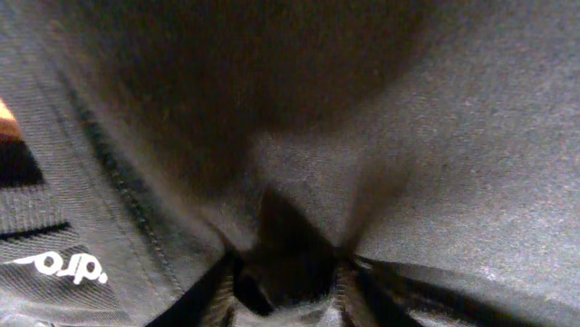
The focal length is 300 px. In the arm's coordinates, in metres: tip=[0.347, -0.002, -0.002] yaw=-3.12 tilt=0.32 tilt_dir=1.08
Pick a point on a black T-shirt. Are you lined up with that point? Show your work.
Black T-shirt: pixel (472, 112)
Spot straight below the gripper: (288, 268)
Gap right in the image ≈ 0.034 m
Gap up in the image ≈ 0.059 m
Image right, in the arm's axes = (cos(yaw), sin(yaw)) = (cos(-3.12), sin(-3.12)) = (-1.000, -0.022)
Image up, in the arm's axes = (-sin(yaw), cos(yaw)) = (0.022, -1.000)
Move = gap right × image right + gap up × image up = 0.034 × (-1.000, -0.022) + 0.059 × (0.022, -1.000) = (-0.033, -0.060) m
Goal = tip + move = (0.347, -0.002) + (-0.033, -0.060) = (0.314, -0.062) m
Distance to move = √((-0.033)² + (-0.060)²) = 0.068 m
Lined up (within 0.02 m)? 0.068 ≥ 0.02, so no
